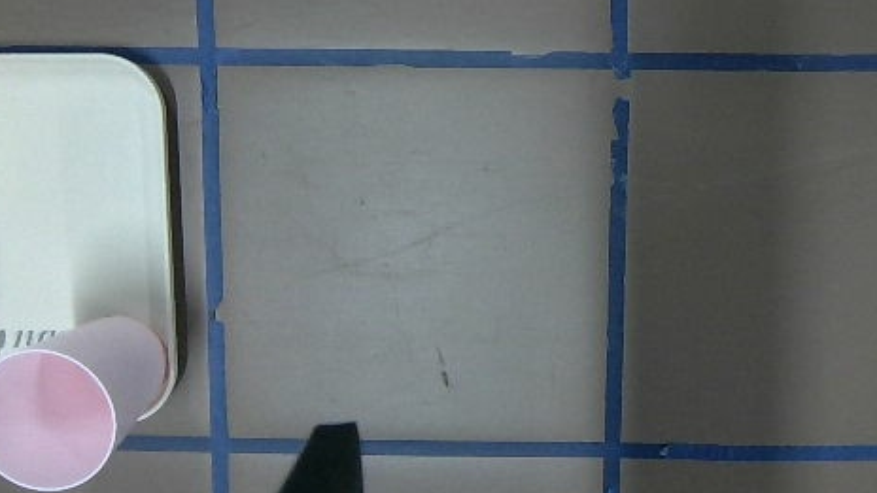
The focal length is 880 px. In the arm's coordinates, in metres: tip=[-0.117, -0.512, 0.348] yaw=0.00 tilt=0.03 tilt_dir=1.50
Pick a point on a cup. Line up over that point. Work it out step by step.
Cup: pixel (53, 405)
Where the gripper would land: (582, 171)
Gap right in the picture ≈ -0.293 m
Gap up in the picture ≈ -0.117 m
Picture right, in the arm's axes = (cos(yaw), sin(yaw)) = (cos(0.00), sin(0.00)) = (1.000, 0.000)
Picture up, in the arm's axes = (-sin(yaw), cos(yaw)) = (0.000, 1.000)
Move = gap right × picture right + gap up × picture up = -0.293 × (1.000, 0.000) + (-0.117) × (0.000, 1.000) = (-0.293, -0.117) m
Goal = tip + move = (-0.117, -0.512) + (-0.293, -0.117) = (-0.410, -0.629) m
Distance to move = √((-0.293)² + (-0.117)²) = 0.315 m
Already lined up (within 0.02 m)? 0.315 ≥ 0.02, so no
